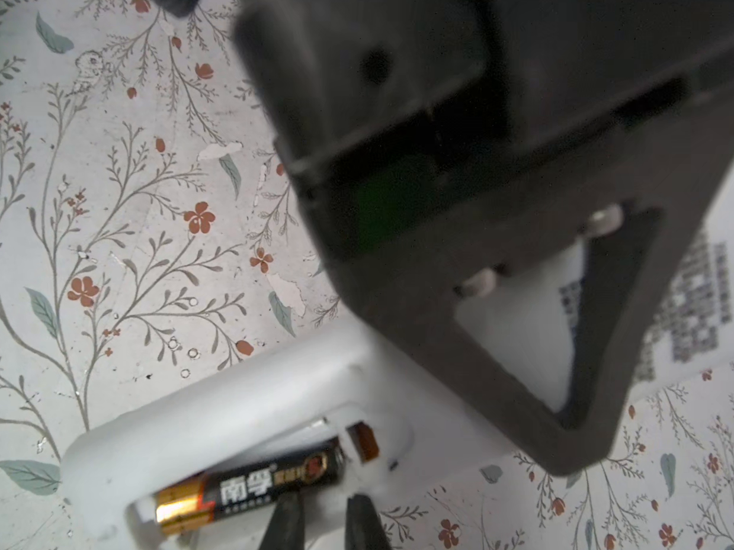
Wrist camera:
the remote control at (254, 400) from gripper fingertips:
31mm
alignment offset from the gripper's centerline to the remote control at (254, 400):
left by 15mm, up by 26mm
